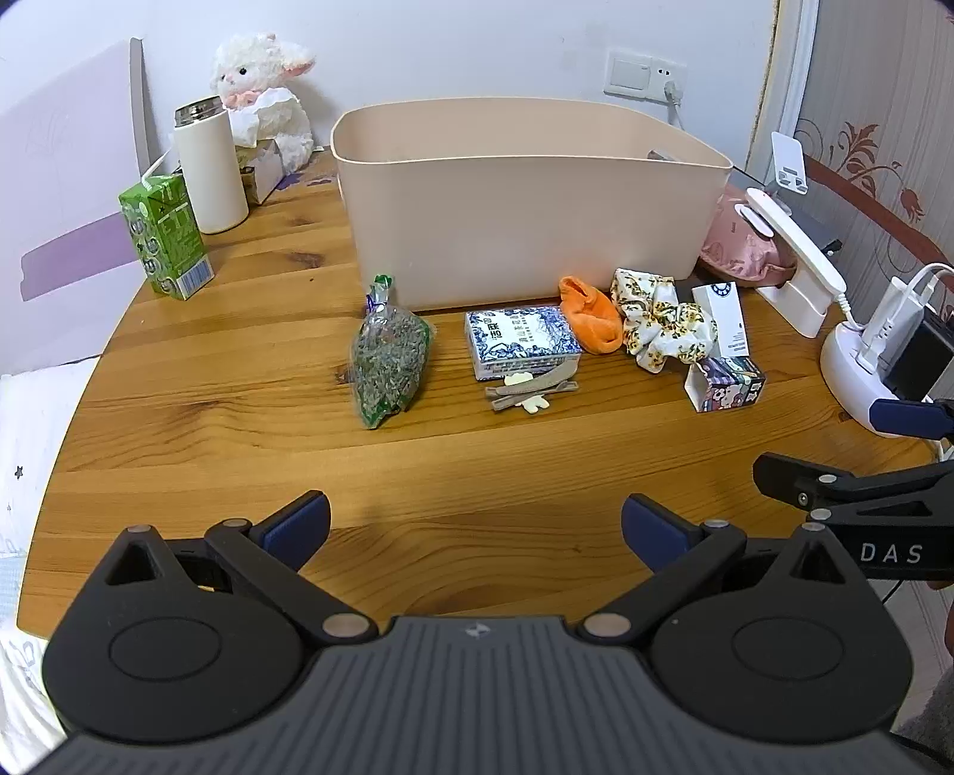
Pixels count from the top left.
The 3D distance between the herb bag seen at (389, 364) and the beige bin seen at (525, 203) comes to 0.125 m.
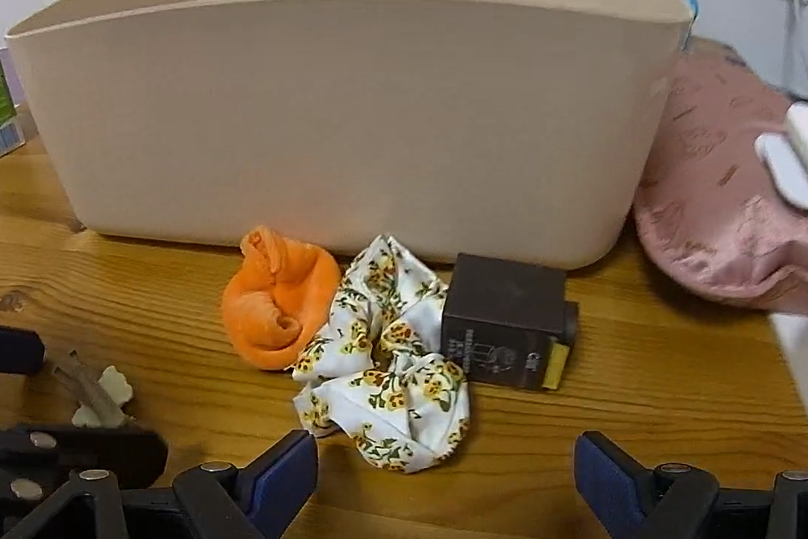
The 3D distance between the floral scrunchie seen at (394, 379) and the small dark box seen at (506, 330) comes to 0.039 m.
